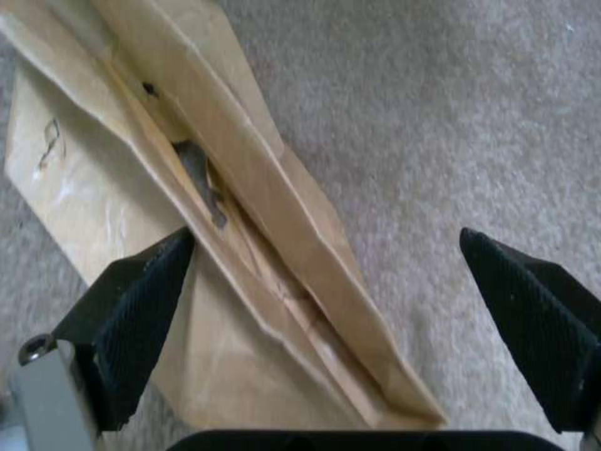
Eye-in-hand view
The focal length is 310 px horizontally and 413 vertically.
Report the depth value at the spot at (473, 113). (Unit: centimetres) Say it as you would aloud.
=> twenty centimetres
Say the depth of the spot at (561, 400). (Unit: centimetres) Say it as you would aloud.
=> eight centimetres
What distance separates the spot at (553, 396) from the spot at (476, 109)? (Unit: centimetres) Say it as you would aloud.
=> sixteen centimetres
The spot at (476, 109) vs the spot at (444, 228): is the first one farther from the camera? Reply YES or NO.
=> YES
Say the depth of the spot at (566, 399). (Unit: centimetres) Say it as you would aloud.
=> seven centimetres
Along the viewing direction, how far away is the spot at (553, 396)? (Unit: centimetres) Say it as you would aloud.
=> eight centimetres
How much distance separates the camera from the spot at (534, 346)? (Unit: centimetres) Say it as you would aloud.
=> eight centimetres
